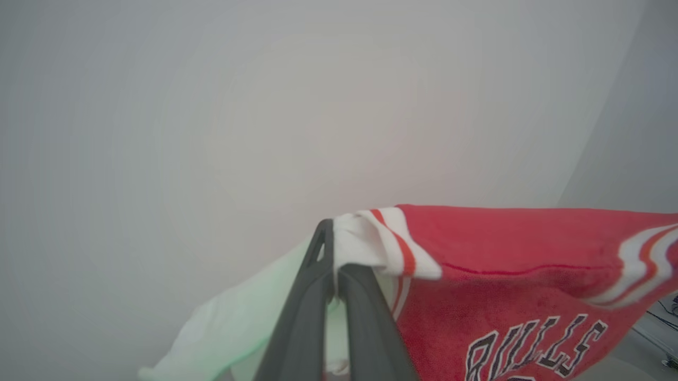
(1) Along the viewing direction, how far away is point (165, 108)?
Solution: 25.5 cm
